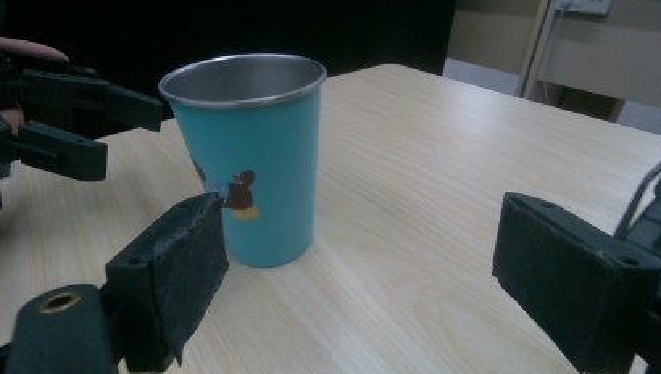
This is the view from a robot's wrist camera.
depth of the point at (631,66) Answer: 1285 millimeters
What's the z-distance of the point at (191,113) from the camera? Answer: 158 millimeters
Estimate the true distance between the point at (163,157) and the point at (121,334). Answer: 320 millimeters
